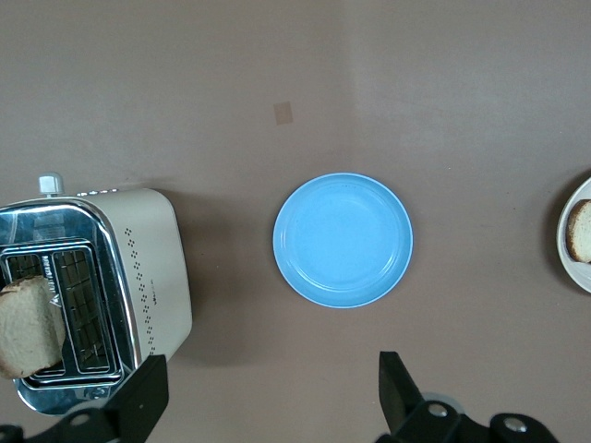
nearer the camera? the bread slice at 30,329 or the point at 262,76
the bread slice at 30,329

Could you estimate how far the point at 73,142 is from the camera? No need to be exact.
roughly 537 mm

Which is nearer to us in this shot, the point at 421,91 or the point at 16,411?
the point at 421,91

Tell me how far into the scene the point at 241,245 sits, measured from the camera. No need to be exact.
roughly 547 mm

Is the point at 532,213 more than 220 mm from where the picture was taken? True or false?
true

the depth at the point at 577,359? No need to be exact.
roughly 542 mm

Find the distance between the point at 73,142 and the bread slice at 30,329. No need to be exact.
roughly 290 mm

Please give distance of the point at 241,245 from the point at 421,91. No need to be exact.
roughly 339 mm

